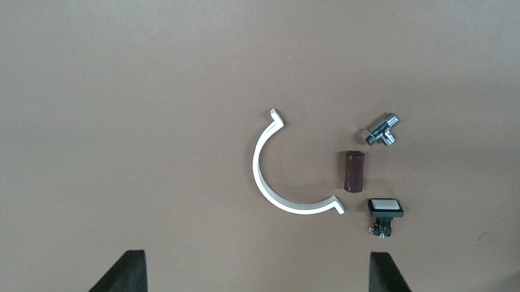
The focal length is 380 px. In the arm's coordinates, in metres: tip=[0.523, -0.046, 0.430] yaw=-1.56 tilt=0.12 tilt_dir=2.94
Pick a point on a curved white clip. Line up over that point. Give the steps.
Curved white clip: pixel (281, 203)
Where the gripper would land: (281, 113)
Error right in the picture ≈ -0.002 m
Error up in the picture ≈ -0.144 m
Picture right, in the arm's axes = (cos(yaw), sin(yaw)) = (cos(-1.56), sin(-1.56)) = (0.011, -1.000)
Picture up, in the arm's axes = (-sin(yaw), cos(yaw)) = (1.000, 0.011)
Move = error right · picture right + error up · picture up = -0.002 · (0.011, -1.000) + (-0.144) · (1.000, 0.011) = (-0.144, 0.000) m
Goal = tip + move = (0.523, -0.046) + (-0.144, 0.000) = (0.379, -0.046) m
Distance to move = √((-0.144)² + 0.000²) = 0.144 m
Already lined up (within 0.02 m)? 0.144 ≥ 0.02, so no
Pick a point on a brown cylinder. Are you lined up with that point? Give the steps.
Brown cylinder: pixel (353, 175)
Where the gripper would land: (281, 113)
Error right in the picture ≈ 0.109 m
Error up in the picture ≈ -0.095 m
Picture right, in the arm's axes = (cos(yaw), sin(yaw)) = (cos(-1.56), sin(-1.56)) = (0.011, -1.000)
Picture up, in the arm's axes = (-sin(yaw), cos(yaw)) = (1.000, 0.011)
Move = error right · picture right + error up · picture up = 0.109 · (0.011, -1.000) + (-0.095) · (1.000, 0.011) = (-0.094, -0.110) m
Goal = tip + move = (0.523, -0.046) + (-0.094, -0.110) = (0.429, -0.156) m
Distance to move = √((-0.094)² + (-0.110)²) = 0.145 m
Lined up (within 0.02 m)? 0.145 ≥ 0.02, so no
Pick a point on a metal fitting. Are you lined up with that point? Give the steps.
Metal fitting: pixel (379, 133)
Where the gripper would land: (281, 113)
Error right in the picture ≈ 0.149 m
Error up in the picture ≈ -0.031 m
Picture right, in the arm's axes = (cos(yaw), sin(yaw)) = (cos(-1.56), sin(-1.56)) = (0.011, -1.000)
Picture up, in the arm's axes = (-sin(yaw), cos(yaw)) = (1.000, 0.011)
Move = error right · picture right + error up · picture up = 0.149 · (0.011, -1.000) + (-0.031) · (1.000, 0.011) = (-0.029, -0.149) m
Goal = tip + move = (0.523, -0.046) + (-0.029, -0.149) = (0.494, -0.195) m
Distance to move = √((-0.029)² + (-0.149)²) = 0.152 m
Lined up (within 0.02 m)? 0.152 ≥ 0.02, so no
